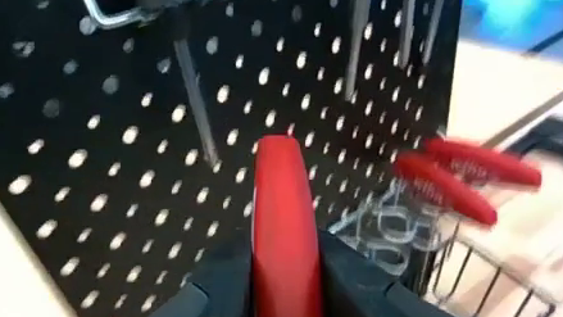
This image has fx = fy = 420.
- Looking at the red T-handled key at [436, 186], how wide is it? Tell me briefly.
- Close to 2.2 centimetres.
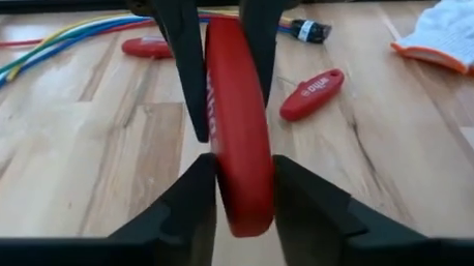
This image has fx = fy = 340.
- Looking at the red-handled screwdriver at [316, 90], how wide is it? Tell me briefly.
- Close to 2.6 centimetres.
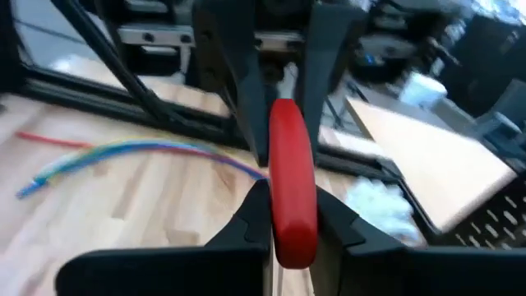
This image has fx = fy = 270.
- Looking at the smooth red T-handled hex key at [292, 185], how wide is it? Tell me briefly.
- Close to 1.4 centimetres.
